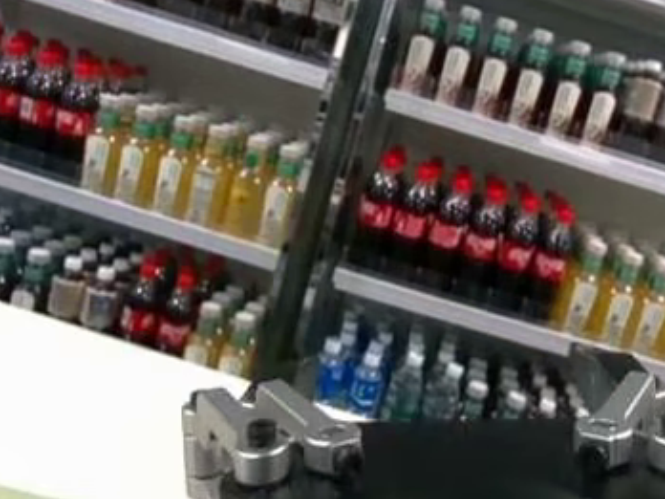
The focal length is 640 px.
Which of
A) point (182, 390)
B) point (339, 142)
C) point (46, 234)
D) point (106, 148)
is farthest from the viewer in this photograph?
point (46, 234)

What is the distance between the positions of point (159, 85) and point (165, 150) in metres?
0.318

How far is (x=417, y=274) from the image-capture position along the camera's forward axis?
1251 millimetres

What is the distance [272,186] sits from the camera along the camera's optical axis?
49.81 inches

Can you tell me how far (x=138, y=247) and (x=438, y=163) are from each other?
2.393 ft

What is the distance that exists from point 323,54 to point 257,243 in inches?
15.42

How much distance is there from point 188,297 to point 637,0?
105.6 centimetres

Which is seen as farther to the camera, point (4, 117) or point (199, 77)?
point (199, 77)

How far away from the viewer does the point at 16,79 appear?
132.6 cm

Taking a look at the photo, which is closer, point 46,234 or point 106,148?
point 106,148

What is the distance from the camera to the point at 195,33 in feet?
4.027

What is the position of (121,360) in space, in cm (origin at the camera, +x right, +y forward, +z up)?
(-15.7, 51.4, -8.4)

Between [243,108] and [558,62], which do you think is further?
[243,108]

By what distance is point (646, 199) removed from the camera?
4.696ft

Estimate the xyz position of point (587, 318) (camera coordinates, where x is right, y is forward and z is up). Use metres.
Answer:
(0.504, 1.198, -0.137)

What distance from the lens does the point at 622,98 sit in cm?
114.8

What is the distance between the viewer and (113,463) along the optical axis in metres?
0.399

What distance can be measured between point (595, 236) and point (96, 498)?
1.092 metres

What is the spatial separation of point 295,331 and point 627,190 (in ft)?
2.813

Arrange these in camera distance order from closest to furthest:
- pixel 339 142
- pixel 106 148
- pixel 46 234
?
pixel 339 142 < pixel 106 148 < pixel 46 234

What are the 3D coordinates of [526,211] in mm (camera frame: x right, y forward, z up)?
(382, 1206, 75)

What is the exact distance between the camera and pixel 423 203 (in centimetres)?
123.0

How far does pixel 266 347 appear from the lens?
1.209 metres
